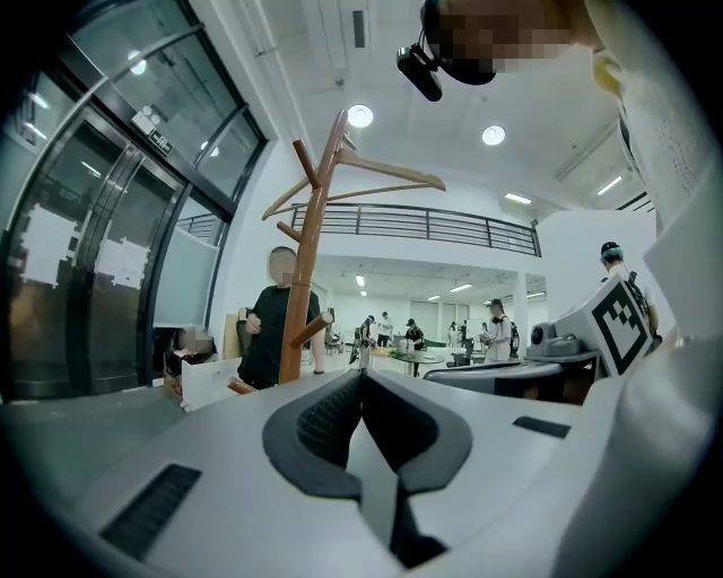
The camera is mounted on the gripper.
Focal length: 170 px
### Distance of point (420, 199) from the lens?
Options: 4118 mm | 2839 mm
4118 mm

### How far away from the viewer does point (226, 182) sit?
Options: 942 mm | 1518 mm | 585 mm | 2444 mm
2444 mm

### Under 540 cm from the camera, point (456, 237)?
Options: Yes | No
Yes

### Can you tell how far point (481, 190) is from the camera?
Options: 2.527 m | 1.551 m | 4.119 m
4.119 m

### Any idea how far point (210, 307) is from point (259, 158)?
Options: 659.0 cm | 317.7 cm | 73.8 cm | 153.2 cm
317.7 cm

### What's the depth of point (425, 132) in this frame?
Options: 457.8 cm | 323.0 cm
323.0 cm

